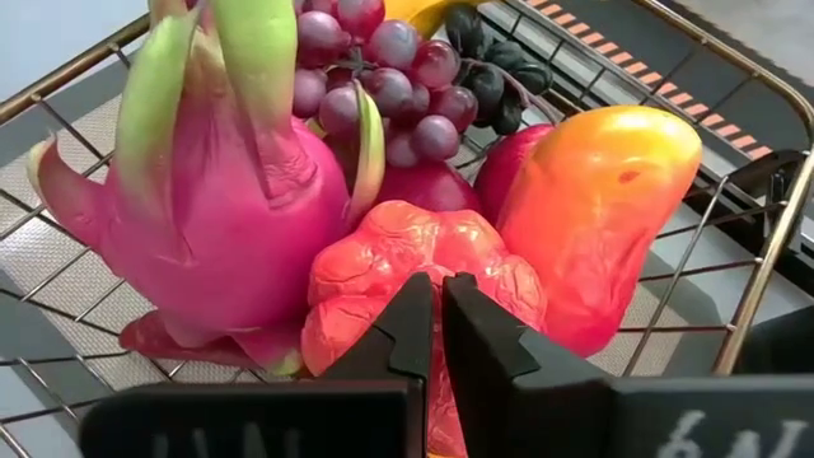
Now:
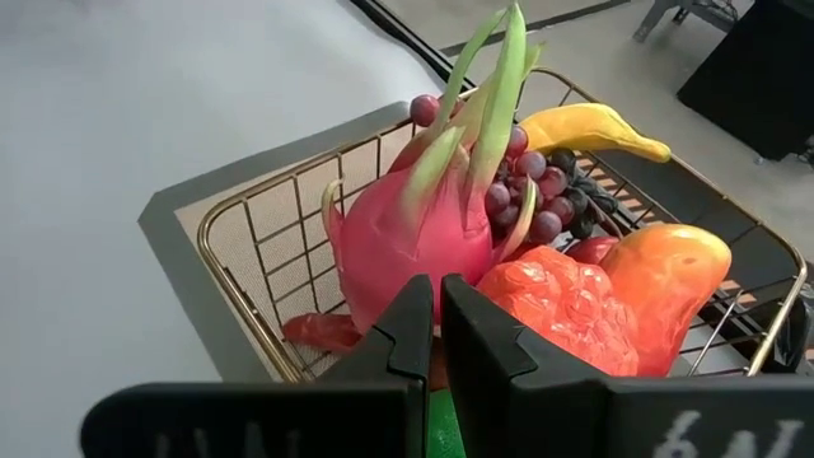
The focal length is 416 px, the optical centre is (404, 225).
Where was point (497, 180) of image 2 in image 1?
[346, 79]
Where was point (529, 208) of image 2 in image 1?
[372, 137]
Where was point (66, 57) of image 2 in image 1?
out of view
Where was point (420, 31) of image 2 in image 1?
out of view
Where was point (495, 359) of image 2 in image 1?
on the gripper
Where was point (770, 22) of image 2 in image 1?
out of view
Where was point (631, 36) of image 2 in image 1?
out of view
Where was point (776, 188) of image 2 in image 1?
out of view
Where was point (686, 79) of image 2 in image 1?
out of view
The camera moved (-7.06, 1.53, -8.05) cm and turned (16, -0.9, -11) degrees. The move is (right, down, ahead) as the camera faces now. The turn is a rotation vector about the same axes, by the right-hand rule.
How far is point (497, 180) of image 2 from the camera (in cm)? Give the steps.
Match in image 1: (346, 79)
Lens distortion: small
Corrected for the turn = (346, 79) rotated by (-16, 0.9, 11) degrees = (372, 193)
Disparity in x = 372 − 497 = -125 px
Pixels from centre = 372 − 404 = -32 px
Depth = (focal length × move right − pixels from centre × move ahead) / disparity = (416 × (-7.06) − (-32) × (-8.05)) / (-125) = (-2936.96 − 257.6) / (-125) = -3194.56 / (-125) = 25.6 cm
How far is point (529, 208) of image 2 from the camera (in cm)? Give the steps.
Match in image 1: (372, 137)
Lens distortion: small
Corrected for the turn = (372, 137) rotated by (-16, 0.9, 11) degrees = (385, 250)
Disparity in x = 385 − 529 = -144 px
Pixels from centre = 385 − 404 = -19 px
Depth = (focal length × move right − pixels from centre × move ahead) / disparity = (416 × (-7.06) − (-19) × (-8.05)) / (-144) = (-2936.96 − 152.95) / (-144) = -3089.91 / (-144) = 21.5 cm
